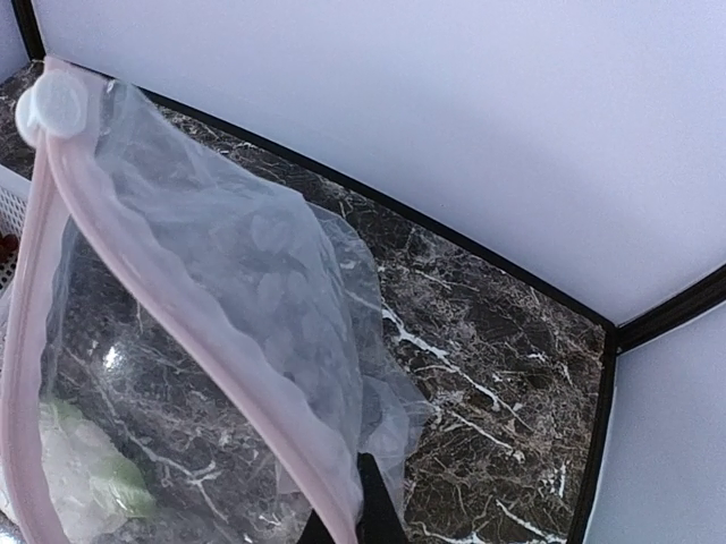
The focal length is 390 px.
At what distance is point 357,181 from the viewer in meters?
0.50

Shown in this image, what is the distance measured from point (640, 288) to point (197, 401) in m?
0.55

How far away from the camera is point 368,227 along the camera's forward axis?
0.46 meters

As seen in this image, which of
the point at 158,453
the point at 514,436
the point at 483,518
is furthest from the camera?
the point at 514,436

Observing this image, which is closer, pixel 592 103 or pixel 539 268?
pixel 592 103

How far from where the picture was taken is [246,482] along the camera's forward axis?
0.993 feet

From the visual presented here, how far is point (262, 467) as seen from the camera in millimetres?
312

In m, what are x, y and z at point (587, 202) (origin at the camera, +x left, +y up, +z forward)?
(-0.267, 0.080, 0.382)

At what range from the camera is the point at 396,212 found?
0.48 metres

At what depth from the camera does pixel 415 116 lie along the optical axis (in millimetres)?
400

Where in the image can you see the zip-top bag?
(255, 289)

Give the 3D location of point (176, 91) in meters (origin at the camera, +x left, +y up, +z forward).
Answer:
(0.264, 0.272, 0.499)

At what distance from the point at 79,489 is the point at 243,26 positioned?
507 millimetres

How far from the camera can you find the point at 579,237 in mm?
422

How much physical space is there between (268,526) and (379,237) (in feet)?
1.09

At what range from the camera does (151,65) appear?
47.5 cm

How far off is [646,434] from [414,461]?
32.9cm

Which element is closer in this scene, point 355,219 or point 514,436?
point 514,436
